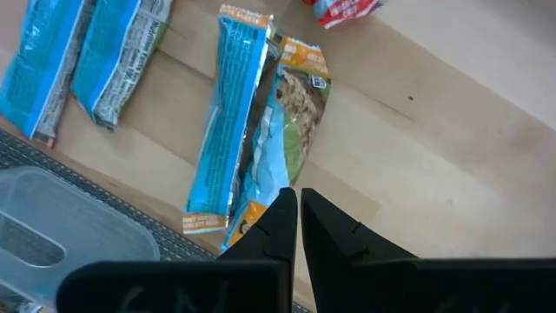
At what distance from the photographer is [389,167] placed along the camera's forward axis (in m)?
0.17

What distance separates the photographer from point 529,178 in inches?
6.30

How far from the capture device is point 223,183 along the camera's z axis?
15.9 cm

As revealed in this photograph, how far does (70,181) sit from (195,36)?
137 mm

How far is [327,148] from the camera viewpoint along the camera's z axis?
0.17 m

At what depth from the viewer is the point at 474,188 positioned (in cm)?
16.6

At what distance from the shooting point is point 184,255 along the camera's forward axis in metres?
0.20

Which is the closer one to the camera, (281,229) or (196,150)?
(281,229)

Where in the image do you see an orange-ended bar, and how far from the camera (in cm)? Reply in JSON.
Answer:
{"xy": [300, 100], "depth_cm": 14.7}

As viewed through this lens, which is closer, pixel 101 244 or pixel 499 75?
pixel 499 75

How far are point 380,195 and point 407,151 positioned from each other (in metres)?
0.03

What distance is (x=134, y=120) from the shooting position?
184 mm

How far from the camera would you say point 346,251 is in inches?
2.46

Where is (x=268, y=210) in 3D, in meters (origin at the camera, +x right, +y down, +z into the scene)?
(-0.002, 0.017, 0.084)

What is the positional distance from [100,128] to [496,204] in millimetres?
254

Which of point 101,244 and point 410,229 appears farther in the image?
point 101,244

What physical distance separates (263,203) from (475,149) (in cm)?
12.5

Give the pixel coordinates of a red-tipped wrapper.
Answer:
[343,8]

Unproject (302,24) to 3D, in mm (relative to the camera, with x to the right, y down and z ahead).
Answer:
(15, -72, 157)
